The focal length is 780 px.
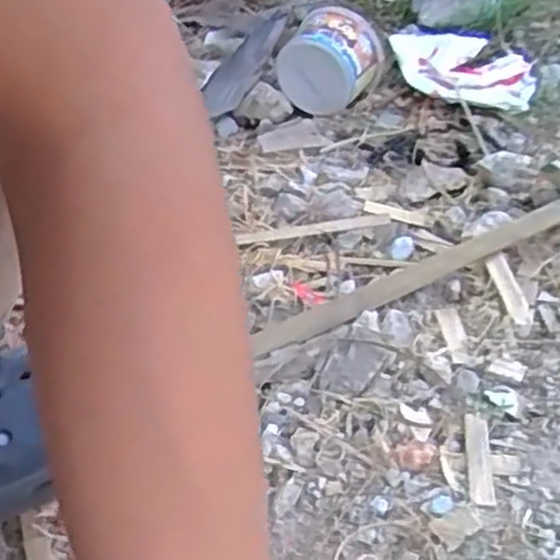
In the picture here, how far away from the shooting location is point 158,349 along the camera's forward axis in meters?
0.22

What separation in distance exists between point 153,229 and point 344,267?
400mm

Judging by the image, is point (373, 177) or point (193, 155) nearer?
point (193, 155)

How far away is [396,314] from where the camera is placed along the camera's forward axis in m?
0.55

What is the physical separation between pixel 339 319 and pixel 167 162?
34.3 centimetres

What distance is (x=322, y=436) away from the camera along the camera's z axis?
0.48 metres

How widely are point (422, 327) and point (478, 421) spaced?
0.09m

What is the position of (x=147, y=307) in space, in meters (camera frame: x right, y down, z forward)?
(-0.037, 0.008, 0.216)

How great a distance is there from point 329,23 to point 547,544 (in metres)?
0.61

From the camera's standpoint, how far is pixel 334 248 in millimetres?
629

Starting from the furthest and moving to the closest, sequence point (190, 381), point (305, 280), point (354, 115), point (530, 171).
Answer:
point (354, 115) → point (530, 171) → point (305, 280) → point (190, 381)

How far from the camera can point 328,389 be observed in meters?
0.51

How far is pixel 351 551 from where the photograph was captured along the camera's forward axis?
16.05 inches

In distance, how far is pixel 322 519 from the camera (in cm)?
43.7

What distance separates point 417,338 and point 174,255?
342mm

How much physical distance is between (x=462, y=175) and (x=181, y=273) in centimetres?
51.0

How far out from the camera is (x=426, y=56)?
34.50 inches

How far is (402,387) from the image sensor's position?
1.660 feet

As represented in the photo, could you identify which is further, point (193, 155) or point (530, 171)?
point (530, 171)

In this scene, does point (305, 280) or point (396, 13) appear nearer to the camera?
point (305, 280)

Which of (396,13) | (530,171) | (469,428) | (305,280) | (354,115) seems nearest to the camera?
(469,428)

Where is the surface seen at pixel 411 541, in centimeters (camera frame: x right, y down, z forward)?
(6.8, 13.5, 40.9)

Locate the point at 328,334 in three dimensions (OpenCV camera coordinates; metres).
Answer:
(0.033, 0.037, 0.532)
